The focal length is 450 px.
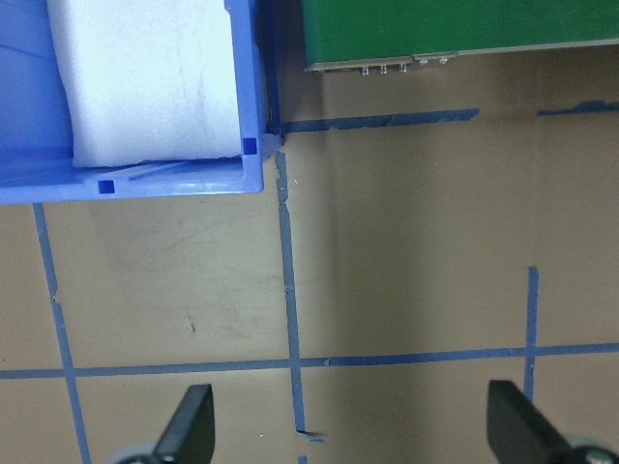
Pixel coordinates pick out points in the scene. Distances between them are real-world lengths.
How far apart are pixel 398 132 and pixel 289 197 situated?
11.8 centimetres

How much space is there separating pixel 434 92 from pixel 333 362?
0.283 metres

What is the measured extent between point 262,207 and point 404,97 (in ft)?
0.546

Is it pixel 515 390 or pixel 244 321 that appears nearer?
pixel 515 390

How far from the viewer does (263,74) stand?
0.399m

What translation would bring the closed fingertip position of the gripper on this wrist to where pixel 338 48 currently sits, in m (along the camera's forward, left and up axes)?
(0.169, -0.007, 0.194)

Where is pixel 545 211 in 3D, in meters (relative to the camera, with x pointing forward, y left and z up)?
(0.426, -0.221, 0.022)

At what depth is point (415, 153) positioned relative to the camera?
1.368 feet

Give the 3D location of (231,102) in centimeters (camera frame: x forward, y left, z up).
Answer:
(37.9, 6.8, 11.1)

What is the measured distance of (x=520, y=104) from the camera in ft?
1.329

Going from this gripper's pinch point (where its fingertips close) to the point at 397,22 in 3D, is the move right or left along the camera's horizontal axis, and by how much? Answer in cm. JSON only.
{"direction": "right", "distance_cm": 4.9}

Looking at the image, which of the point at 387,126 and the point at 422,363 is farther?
the point at 422,363

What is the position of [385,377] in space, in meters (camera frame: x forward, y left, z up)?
(0.468, -0.077, -0.150)

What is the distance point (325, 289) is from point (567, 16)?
30.1 cm

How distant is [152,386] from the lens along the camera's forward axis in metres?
0.478

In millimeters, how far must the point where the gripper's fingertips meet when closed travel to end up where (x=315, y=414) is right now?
347

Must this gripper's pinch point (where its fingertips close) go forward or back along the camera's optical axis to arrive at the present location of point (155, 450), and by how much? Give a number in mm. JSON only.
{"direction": "back", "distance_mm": 47}

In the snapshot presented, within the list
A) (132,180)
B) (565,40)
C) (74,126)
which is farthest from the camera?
(74,126)

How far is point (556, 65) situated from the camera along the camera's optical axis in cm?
39.7

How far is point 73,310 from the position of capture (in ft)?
1.514

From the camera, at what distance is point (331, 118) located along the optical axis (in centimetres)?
41.2

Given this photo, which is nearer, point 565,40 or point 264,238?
point 565,40

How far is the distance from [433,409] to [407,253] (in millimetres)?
174

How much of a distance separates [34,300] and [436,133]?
1.422ft

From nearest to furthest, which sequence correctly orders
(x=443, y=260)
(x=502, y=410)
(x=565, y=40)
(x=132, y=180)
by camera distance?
1. (x=502, y=410)
2. (x=132, y=180)
3. (x=565, y=40)
4. (x=443, y=260)

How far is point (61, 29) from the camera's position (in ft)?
1.211

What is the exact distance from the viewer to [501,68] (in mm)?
399
